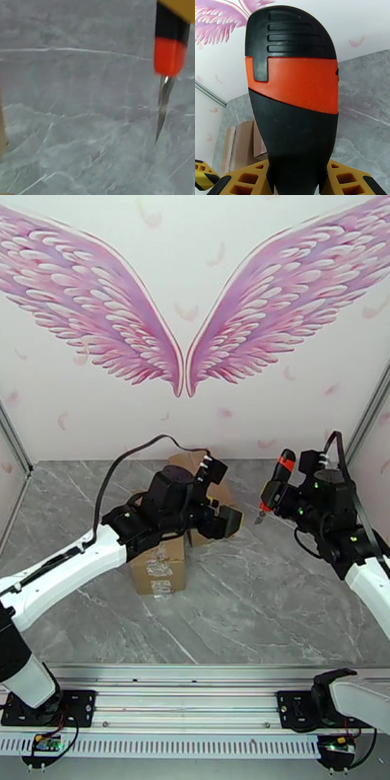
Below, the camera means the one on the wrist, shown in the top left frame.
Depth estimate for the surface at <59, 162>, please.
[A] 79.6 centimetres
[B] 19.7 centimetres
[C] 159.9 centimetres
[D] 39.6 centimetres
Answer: [D]
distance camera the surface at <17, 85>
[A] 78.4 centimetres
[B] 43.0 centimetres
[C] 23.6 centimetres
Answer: [B]
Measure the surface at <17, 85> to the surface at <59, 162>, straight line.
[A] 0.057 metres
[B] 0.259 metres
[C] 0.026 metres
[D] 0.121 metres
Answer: [D]
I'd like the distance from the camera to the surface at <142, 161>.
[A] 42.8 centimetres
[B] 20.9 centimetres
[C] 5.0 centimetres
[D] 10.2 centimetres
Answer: [A]
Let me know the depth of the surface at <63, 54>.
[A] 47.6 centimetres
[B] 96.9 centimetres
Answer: [A]
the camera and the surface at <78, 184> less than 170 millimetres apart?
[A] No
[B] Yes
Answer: [A]
